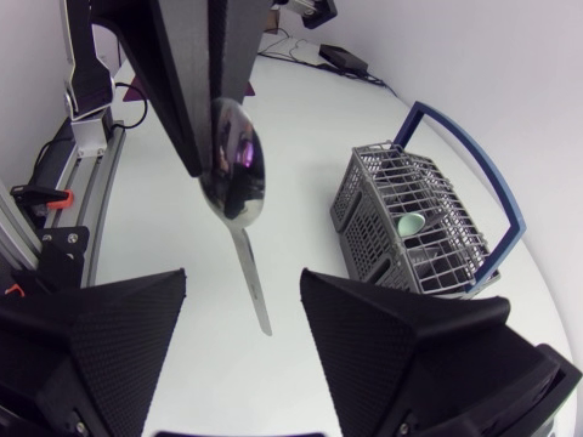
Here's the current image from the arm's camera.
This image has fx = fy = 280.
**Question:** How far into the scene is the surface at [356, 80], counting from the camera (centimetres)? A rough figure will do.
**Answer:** 94

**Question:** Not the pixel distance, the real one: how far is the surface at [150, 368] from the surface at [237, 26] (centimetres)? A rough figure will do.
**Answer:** 12

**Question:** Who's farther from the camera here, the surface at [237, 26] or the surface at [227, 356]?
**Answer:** surface at [227, 356]

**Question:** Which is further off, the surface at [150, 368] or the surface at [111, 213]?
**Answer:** surface at [111, 213]

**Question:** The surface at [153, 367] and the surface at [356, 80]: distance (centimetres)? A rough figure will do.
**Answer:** 108

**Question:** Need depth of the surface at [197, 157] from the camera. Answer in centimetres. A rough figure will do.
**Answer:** 8

